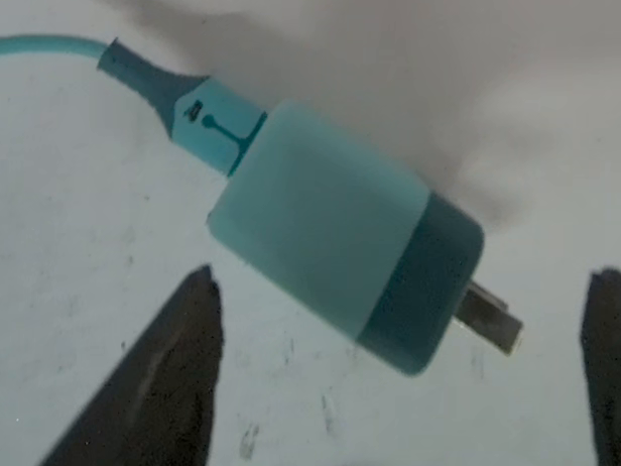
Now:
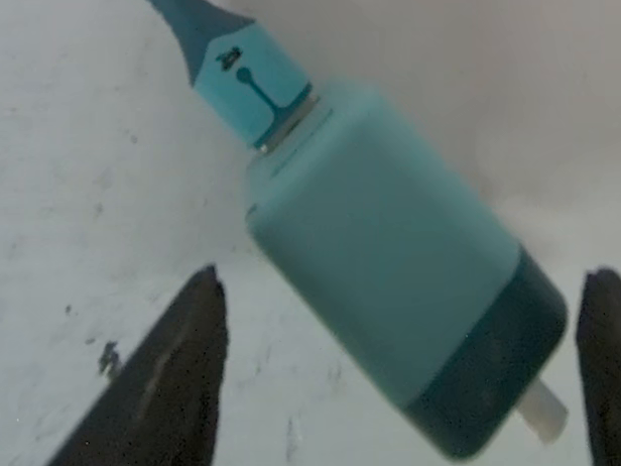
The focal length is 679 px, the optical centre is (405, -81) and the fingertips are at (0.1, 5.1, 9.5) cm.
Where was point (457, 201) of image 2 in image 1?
[373, 169]
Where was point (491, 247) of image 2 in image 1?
[405, 198]
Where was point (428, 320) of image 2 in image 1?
[363, 266]
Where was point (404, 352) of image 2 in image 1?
[347, 295]
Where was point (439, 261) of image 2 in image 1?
[365, 221]
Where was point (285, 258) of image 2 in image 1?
[245, 252]
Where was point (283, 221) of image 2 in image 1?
[232, 223]
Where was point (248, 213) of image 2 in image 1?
[208, 225]
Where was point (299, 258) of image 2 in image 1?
[253, 249]
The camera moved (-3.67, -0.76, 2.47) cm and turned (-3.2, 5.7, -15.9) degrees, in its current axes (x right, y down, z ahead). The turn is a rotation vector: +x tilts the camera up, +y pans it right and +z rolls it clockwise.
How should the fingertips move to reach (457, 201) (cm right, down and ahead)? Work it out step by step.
Match in image 1: (373, 169)
Lens distortion: small
Without the rotation = (373, 169) rotated by (3.2, -5.7, 15.9) degrees = (245, 103)
Disparity in x = 245 - 457 = -212 px
Pixels from centre = 245 - 405 = -160 px
Depth = (focal length * move right - pixels from centre * move ahead) / disparity = (679 * (-3.67) - (-160) * 2.47) / (-212) = (-2491.93 - (-395.2)) / (-212) = -2096.73 / (-212) = 9.9 cm
Right of the camera ~ 0.8 cm
Down from the camera ~ 3.8 cm
From the fingertips = (right, down, depth) - fingertips = (0.8, 3.8, 9.9) - (0.1, 5.1, 9.5) = (0.7, -1.3, 0.4) cm
Would the fingertips close on that exact spot? maybe
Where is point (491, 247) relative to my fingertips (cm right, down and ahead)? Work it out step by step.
Match in image 1: (405, 198)
Lens distortion: small
Without the rotation = (405, 198) rotated by (3.2, -5.7, 15.9) degrees = (268, 138)
Disparity in x = 268 - 491 = -223 px
Pixels from centre = 268 - 405 = -137 px
Depth = (focal length * move right - pixels from centre * move ahead) / disparity = (679 * (-3.67) - (-137) * 2.47) / (-223) = (-2491.93 - (-338.39)) / (-223) = -2153.54 / (-223) = 9.7 cm
Right of the camera ~ 1.2 cm
Down from the camera ~ 4.3 cm
From the fingertips = (right, down, depth) - fingertips = (1.2, 4.3, 9.7) - (0.1, 5.1, 9.5) = (1.1, -0.8, 0.2) cm
Would the fingertips close on that exact spot? yes
